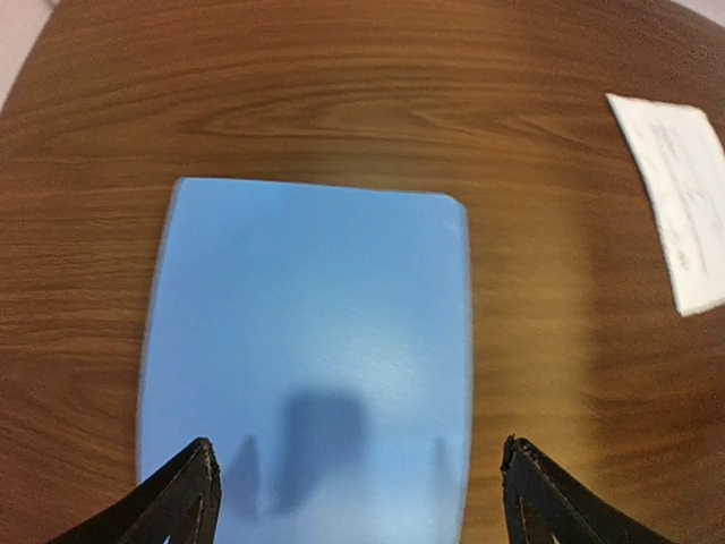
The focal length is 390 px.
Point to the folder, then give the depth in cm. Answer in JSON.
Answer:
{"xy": [312, 340], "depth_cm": 17.8}

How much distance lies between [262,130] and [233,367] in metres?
0.153

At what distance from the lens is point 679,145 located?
0.823ft

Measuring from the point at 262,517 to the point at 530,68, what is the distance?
35.1cm

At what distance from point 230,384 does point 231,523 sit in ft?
0.233

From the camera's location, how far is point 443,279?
19.3cm

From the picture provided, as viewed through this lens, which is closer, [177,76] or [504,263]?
[504,263]

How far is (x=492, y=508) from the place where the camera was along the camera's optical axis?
184 mm

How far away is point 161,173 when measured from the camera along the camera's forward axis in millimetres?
231

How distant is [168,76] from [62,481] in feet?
1.005

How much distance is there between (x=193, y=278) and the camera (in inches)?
7.24

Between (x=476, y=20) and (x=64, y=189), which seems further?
(x=476, y=20)

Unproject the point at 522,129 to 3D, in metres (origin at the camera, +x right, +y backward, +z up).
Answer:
(0.116, -0.245, 0.097)

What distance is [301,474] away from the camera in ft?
0.523

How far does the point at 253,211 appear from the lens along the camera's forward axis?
0.197 m

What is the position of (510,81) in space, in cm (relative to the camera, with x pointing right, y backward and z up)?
(11.5, -25.7, 14.2)

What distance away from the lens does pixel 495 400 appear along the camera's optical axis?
0.200 metres

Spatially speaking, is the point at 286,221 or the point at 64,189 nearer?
the point at 286,221
